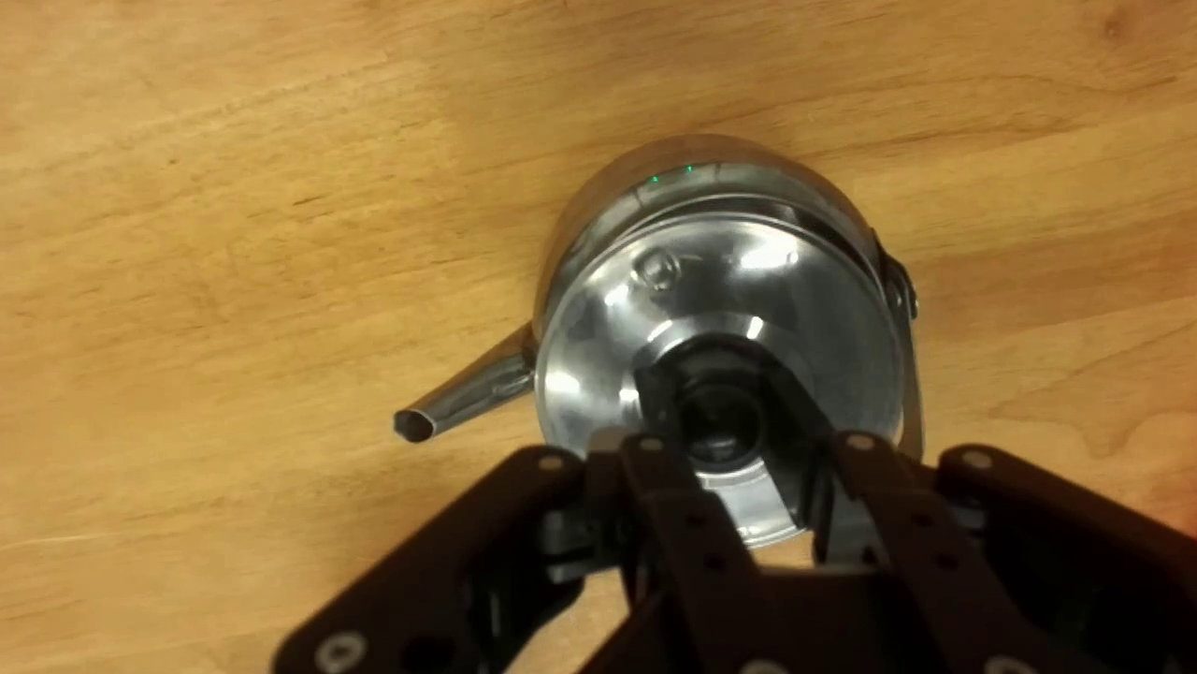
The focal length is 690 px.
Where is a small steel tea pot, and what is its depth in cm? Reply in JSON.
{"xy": [713, 244], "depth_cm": 15.8}
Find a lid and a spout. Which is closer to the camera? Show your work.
Lid: pixel (737, 274), depth ~ 15.9 cm
Spout: pixel (492, 382), depth ~ 19.4 cm
Compare the depths: 15.9 < 19.4
Answer: lid
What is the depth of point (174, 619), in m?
0.335
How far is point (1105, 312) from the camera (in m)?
0.278
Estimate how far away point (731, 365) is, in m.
0.156
